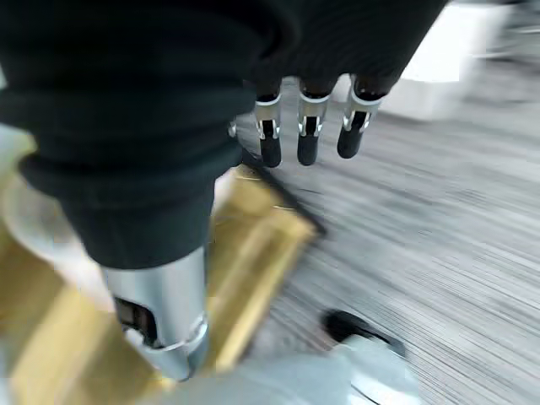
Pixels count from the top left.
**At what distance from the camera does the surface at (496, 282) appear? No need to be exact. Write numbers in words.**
five hundred thirteen millimetres

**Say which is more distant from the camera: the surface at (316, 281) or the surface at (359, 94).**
the surface at (316, 281)

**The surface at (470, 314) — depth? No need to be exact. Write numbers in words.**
five hundred fourteen millimetres

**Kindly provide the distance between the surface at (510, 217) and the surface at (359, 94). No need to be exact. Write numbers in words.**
six hundred eighteen millimetres

